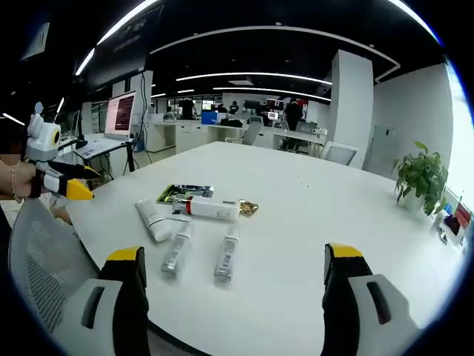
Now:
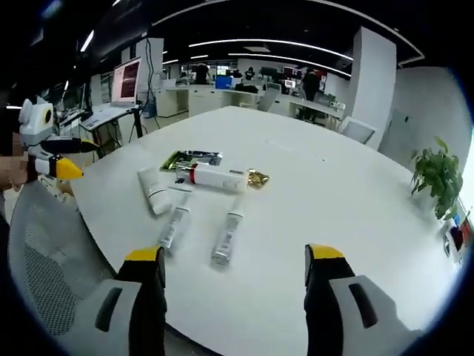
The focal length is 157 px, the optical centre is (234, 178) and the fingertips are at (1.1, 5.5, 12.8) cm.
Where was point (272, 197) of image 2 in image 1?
[263, 222]
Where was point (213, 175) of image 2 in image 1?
[208, 206]
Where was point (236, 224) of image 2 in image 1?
[233, 247]
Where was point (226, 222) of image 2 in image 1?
[224, 245]
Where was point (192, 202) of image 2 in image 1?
[190, 230]
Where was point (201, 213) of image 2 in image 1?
[199, 240]
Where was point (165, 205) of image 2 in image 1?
[165, 233]
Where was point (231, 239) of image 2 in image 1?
[230, 259]
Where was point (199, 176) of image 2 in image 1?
[195, 208]
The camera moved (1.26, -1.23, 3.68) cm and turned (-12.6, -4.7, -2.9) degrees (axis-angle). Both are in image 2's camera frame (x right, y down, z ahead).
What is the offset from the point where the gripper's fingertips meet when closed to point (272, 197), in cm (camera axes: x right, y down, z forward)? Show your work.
Same point in image 1: (263, 222)
Lens distortion: small
Without the rotation = (263, 222) rotated by (12.6, 4.7, 2.9) degrees = (274, 189)
Shift in y = 189 − 197 = -8 px, too small to triangulate
Depth ≈ 34.0 cm
Right of the camera ≈ 8.5 cm
Down from the camera ≈ 4.2 cm
Offset = (right, down, depth) − fingertips = (8.5, 4.2, 34.0) − (1.1, 5.5, 12.8) = (7.4, -1.3, 21.2) cm
If I closed now, would that point be between the fingertips? no
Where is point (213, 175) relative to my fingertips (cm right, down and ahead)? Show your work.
Same point in image 1: (208, 206)
Lens distortion: small
Without the rotation = (208, 206) rotated by (12.6, 4.7, 2.9) degrees = (221, 170)
Shift in x = 221 − 213 = 8 px, too small to triangulate
Depth ≈ 33.6 cm
Right of the camera = (x − centre x) × depth / focal length = (213 − 234) × 33.6 / 157 = -4.5 cm
Down from the camera = (y − centre y) × depth / focal length = (175 − 178) × 33.6 / 157 = -0.6 cm
Offset = (right, down, depth) − fingertips = (-4.5, -0.6, 33.6) − (1.1, 5.5, 12.8) = (-5.6, -6.1, 20.8) cm
If I closed now, would that point be between the fingertips? no
